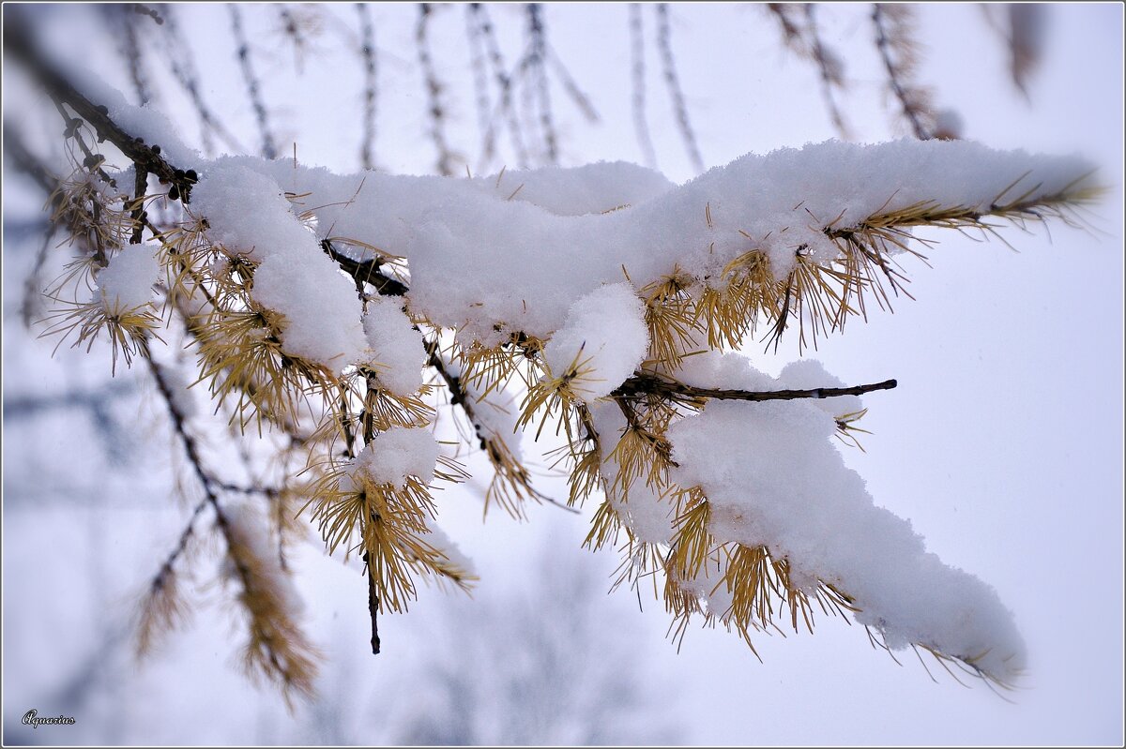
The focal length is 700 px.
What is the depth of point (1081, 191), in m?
0.19
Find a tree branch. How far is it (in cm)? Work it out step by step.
Pixel: (730, 395)
Opposite edges: (610, 393), (894, 386)
Apparent span = √((894 - 610)² + (393 - 386)²) = 284 px
True span ≈ 10.4 cm
Distance = focal length × true span / apparent span = 700 × 10.4 / 284 = 25.6 cm
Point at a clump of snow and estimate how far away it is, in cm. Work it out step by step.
Pixel: (837, 530)
Opposite edges: (685, 418), (1019, 668)
Apparent span = √((1019 - 685)² + (668 - 418)²) = 417 px
True span ≈ 13.4 cm
Distance = focal length × true span / apparent span = 700 × 13.4 / 417 = 22.5 cm
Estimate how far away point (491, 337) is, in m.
0.25
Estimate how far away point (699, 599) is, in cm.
27.2
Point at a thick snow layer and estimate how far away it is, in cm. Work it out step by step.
Pixel: (643, 235)
Opposite edges: (197, 187), (1082, 168)
Apparent span = √((1082 - 197)² + (187 - 168)²) = 885 px
True span ≈ 31.7 cm
Distance = focal length × true span / apparent span = 700 × 31.7 / 885 = 25.1 cm
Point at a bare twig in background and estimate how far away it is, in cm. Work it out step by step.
Pixel: (252, 82)
Opposite edges: (232, 5), (271, 157)
Apparent span = √((271 - 232)² + (157 - 5)²) = 157 px
True span ≈ 12.0 cm
Distance = focal length × true span / apparent span = 700 × 12.0 / 157 = 53.5 cm
